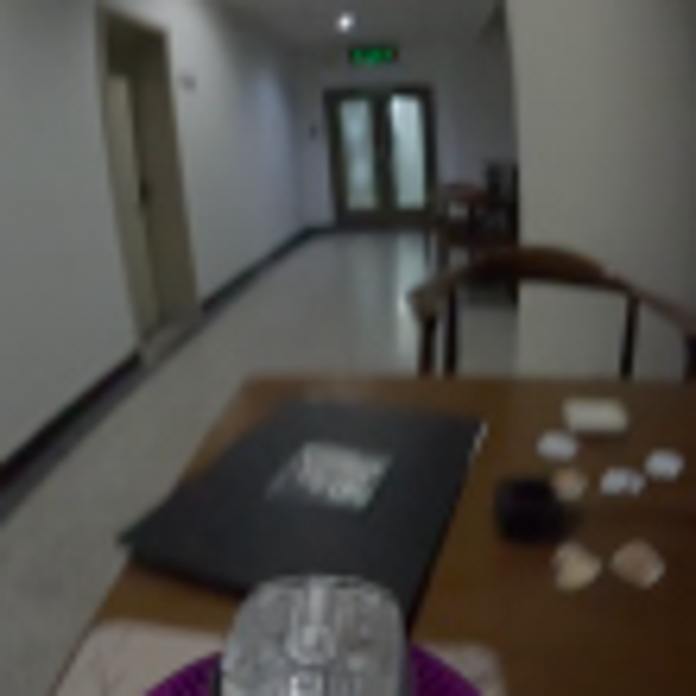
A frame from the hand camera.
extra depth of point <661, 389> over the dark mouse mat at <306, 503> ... 0.2 meters
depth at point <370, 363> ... 2.9 meters
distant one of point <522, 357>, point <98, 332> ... Point <98, 332>
